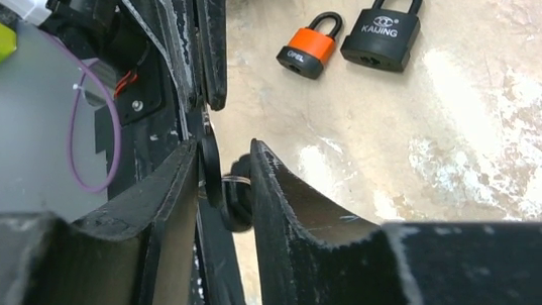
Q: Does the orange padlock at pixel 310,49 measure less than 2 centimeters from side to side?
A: nope
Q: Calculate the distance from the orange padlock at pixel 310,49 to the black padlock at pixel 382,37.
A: about 6.7 centimeters
